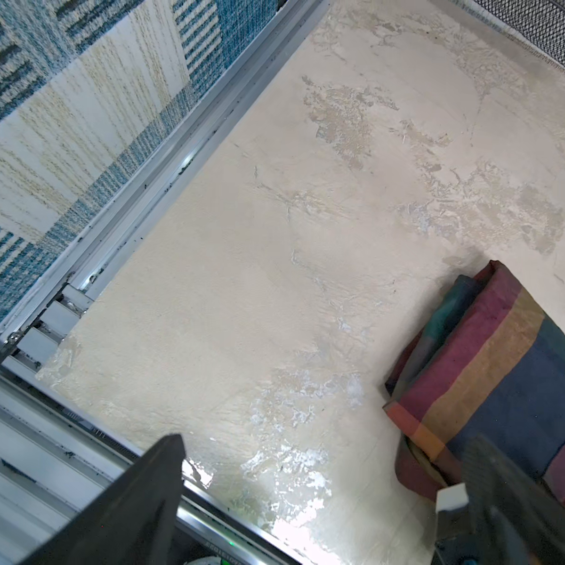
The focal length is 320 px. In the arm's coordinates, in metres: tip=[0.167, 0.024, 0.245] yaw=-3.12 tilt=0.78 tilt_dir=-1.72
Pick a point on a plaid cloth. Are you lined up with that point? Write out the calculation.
Plaid cloth: at (492, 375)
Where the gripper would land, going straight down: (282, 400)
Error right in the picture ≈ 0.200 m
Error up in the picture ≈ 0.020 m
Picture right, in the arm's axes = (cos(yaw), sin(yaw)) = (cos(-3.12), sin(-3.12)) = (-1.000, -0.022)
Picture up, in the arm's axes = (-sin(yaw), cos(yaw)) = (0.022, -1.000)
Move = error right × picture right + error up × picture up = 0.200 × (-1.000, -0.022) + 0.020 × (0.022, -1.000) = (-0.200, -0.024) m
New position = tip + move = (0.167, 0.024) + (-0.200, -0.024) = (-0.033, 0.000) m
Length of the move = √((-0.200)² + (-0.024)²) = 0.201 m
Lined up (within 0.02 m)? 0.201 ≥ 0.02, so no
